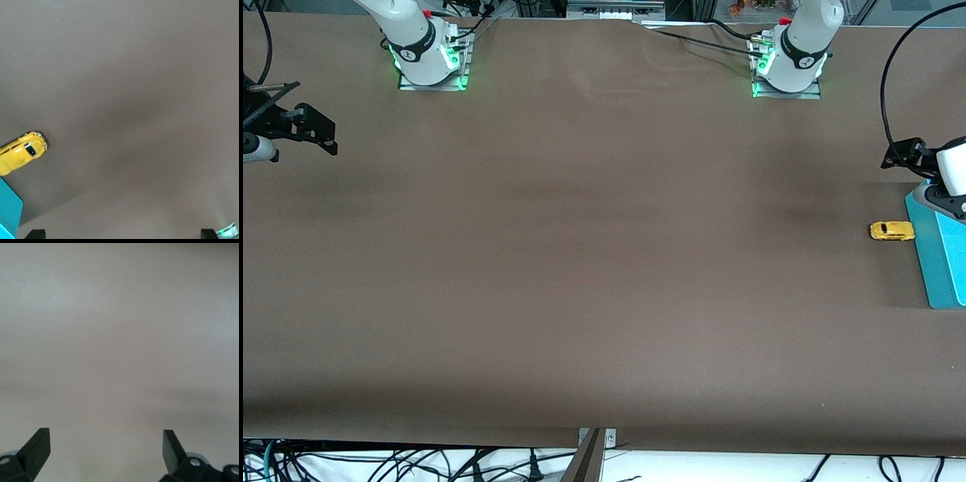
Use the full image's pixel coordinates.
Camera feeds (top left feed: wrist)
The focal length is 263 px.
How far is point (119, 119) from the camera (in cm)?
48.7
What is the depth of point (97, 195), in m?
0.55
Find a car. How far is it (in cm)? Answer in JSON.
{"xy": [17, 153], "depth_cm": 44.6}
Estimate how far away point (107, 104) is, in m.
0.47
